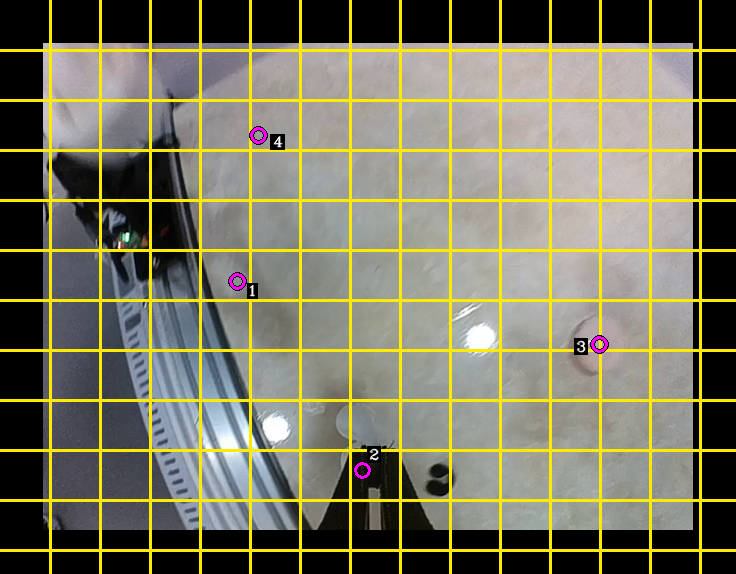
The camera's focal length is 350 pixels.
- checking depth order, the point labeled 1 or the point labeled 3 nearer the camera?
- The point labeled 3
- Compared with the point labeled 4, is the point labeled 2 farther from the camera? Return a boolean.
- False
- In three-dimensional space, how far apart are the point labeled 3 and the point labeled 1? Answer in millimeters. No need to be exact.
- 335mm
